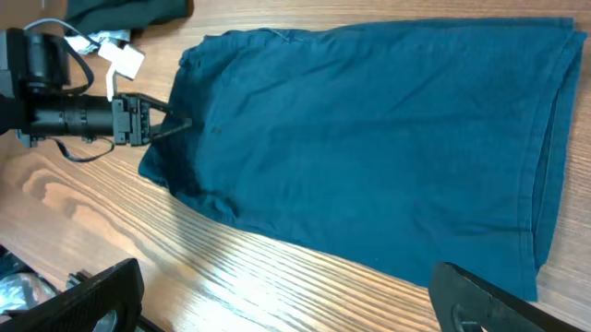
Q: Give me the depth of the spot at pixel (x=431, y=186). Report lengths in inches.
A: 12.3
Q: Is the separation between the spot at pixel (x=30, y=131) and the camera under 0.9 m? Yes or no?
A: Yes.
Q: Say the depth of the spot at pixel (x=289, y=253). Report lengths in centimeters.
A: 39.1
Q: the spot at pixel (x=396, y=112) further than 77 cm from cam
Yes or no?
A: No.
